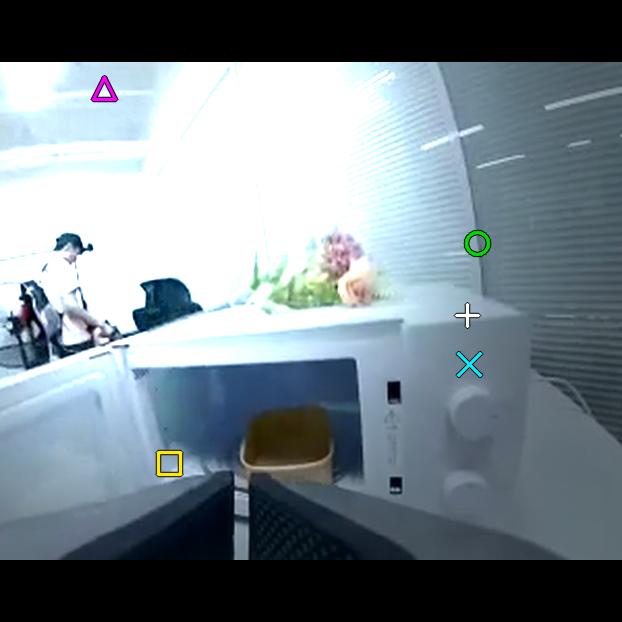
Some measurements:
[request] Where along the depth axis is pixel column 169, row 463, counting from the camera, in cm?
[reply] Maybe 42.4 centimetres.
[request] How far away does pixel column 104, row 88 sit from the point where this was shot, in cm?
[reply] I'd say 302.1 centimetres.
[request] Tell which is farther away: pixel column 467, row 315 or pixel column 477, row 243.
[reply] I think pixel column 477, row 243.
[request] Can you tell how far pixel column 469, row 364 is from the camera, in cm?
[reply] I'd say 24.9 centimetres.
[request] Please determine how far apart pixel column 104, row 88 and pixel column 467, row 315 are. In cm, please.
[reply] They're about 484.8 centimetres apart.
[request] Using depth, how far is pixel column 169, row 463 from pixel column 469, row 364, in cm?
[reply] roughly 43.7 centimetres
